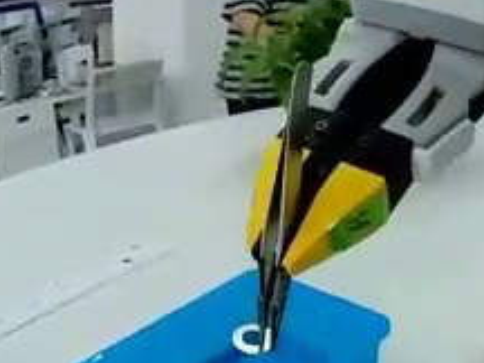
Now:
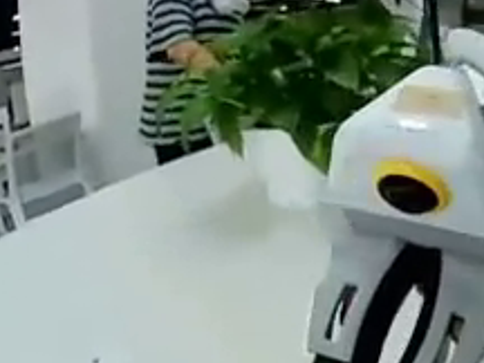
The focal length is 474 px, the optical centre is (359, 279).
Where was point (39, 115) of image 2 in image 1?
[123, 56]
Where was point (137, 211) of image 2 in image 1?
[198, 149]
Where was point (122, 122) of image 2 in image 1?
[201, 74]
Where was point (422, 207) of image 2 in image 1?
moved
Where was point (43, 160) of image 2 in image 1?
[122, 98]
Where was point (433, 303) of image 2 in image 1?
moved
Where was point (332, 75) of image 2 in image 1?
hidden
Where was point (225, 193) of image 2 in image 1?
hidden
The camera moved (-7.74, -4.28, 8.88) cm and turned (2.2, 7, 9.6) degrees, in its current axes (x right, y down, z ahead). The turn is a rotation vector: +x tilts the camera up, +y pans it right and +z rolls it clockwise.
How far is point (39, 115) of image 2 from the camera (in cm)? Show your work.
In image 1: (123, 56)
Lens distortion: too large to triangulate
Depth by eye: about 275.2 cm
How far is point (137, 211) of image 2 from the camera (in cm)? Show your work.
In image 1: (198, 149)
Lens distortion: too large to triangulate
Depth by eye: about 77.3 cm
